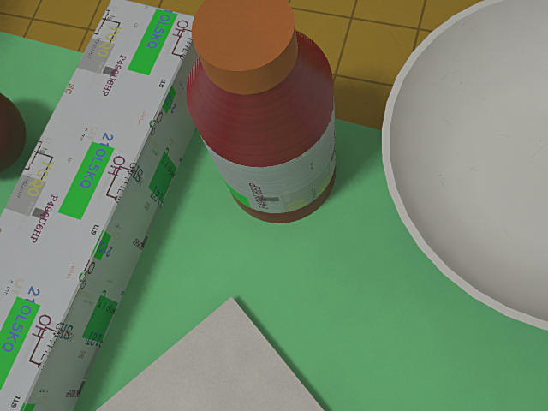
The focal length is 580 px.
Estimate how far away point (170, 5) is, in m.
0.311
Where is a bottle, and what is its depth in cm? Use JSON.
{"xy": [264, 107], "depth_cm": 17.9}
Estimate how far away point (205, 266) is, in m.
0.260
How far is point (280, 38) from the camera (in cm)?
16.4
